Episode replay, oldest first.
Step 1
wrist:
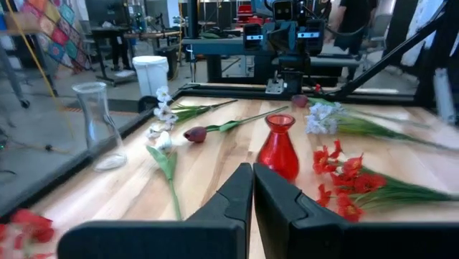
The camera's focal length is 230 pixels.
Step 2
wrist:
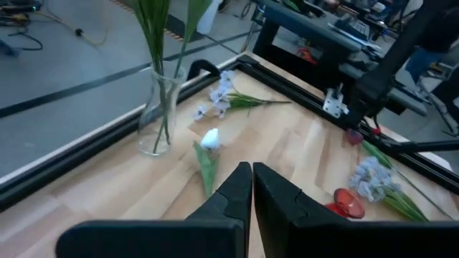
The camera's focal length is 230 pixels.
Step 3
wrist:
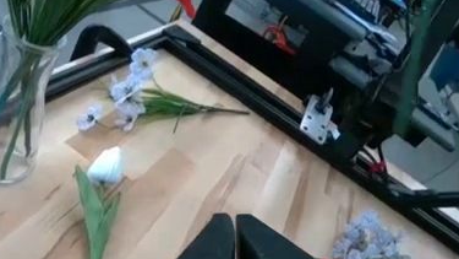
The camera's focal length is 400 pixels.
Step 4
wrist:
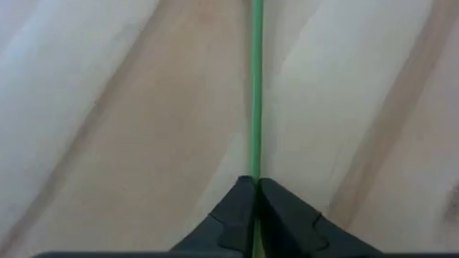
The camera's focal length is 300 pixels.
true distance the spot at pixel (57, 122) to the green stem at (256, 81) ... 7 centimeters.
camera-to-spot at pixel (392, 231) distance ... 11 centimeters.
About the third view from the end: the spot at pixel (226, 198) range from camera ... 7 centimeters.
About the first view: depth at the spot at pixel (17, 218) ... 28 centimeters.
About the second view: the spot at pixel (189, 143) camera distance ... 42 centimeters.
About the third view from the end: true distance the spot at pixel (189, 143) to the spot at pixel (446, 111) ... 574 centimeters.
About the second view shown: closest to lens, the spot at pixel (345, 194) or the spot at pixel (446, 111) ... The spot at pixel (345, 194).
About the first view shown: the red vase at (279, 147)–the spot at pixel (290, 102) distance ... 40 centimeters.
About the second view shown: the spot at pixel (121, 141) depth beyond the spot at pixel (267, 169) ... 27 centimeters.
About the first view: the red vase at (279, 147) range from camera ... 33 centimeters.
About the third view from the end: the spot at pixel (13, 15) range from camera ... 200 centimeters.
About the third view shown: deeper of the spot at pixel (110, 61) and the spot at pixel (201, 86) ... The spot at pixel (201, 86).
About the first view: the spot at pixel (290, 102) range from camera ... 70 centimeters.
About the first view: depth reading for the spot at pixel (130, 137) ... 51 centimeters.
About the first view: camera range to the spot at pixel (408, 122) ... 56 centimeters.
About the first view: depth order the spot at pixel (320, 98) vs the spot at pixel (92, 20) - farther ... The spot at pixel (92, 20).
